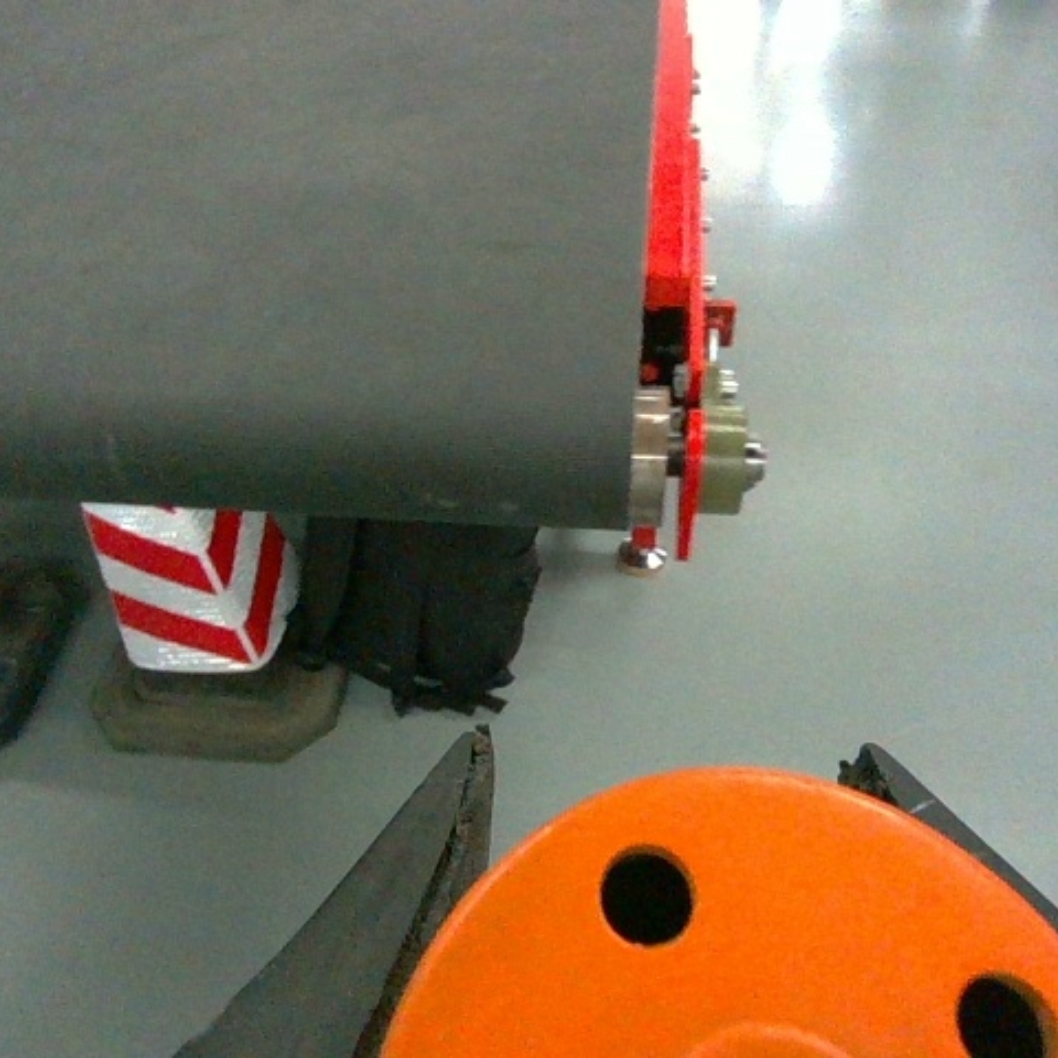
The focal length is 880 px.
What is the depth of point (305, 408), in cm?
50.3
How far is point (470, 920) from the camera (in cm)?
6.7
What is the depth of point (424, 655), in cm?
122.6
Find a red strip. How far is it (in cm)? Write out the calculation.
Location: (168, 563)
Opposite edges: (89, 531), (207, 579)
Size in the image = sqrt((207 - 89)^2 + (579 - 531)^2) = 127 px
Physical size ≈ 15.0 cm
Depth = focal length * physical size / size in the image = 880 * 15.0 / 127 = 103.9 cm
